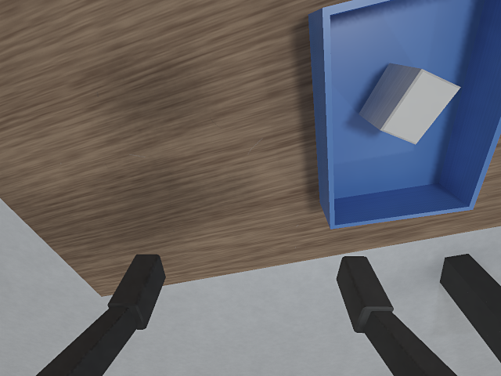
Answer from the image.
Give me the depth of the block. (in cm) Answer in a sentence.
I'd estimate 16.6 cm.

Camera-to-point column 374, row 149 range, in cm? Tell me briefly.
23.5 cm or so.

How far away is the tray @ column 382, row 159 from the hand's fingertips, in cm? Tell me briefly.
Estimated at 20.6 cm.

